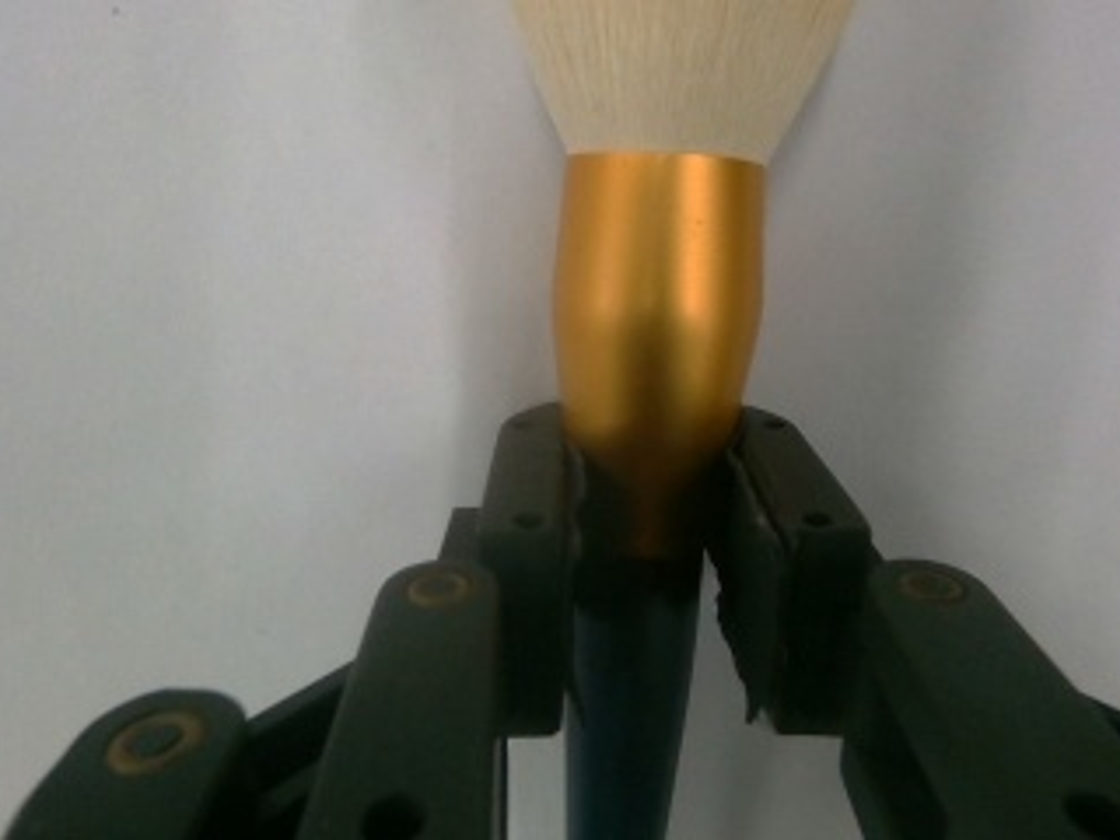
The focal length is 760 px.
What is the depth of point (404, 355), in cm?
10.6
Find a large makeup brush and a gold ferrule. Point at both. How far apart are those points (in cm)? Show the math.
Large makeup brush: pixel (677, 78), depth ~ 7.4 cm
Gold ferrule: pixel (659, 215), depth ~ 7.4 cm
Gap in the image plane ~ 1.3 cm
Depth gap = 7.4 - 7.4 = 0.0 cm
Distance = sqrt(gap in the image plane**2 + depth gap**2) = sqrt(1.3**2 + 0.0**2) = 1.3 cm
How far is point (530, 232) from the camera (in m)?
0.104
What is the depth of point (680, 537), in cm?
8.4
